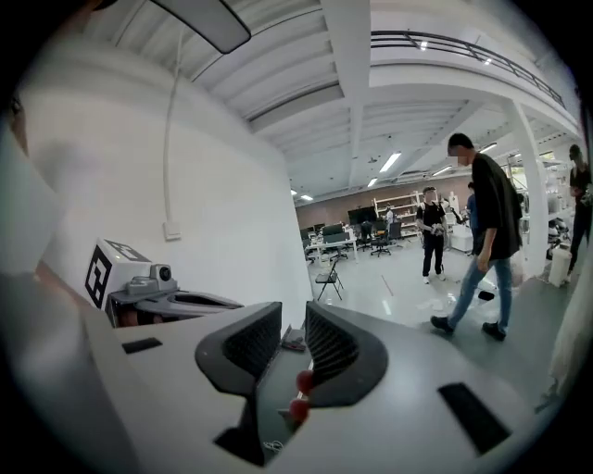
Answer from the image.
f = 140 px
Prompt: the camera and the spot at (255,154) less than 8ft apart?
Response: yes

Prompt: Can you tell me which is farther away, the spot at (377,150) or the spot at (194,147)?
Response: spot at (377,150)

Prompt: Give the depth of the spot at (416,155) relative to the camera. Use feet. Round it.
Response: 9

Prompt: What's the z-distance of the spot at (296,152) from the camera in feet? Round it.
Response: 8

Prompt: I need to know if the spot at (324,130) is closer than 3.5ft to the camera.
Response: no

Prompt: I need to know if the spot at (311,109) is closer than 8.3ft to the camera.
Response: yes

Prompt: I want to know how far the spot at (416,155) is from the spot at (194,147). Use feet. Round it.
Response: 16

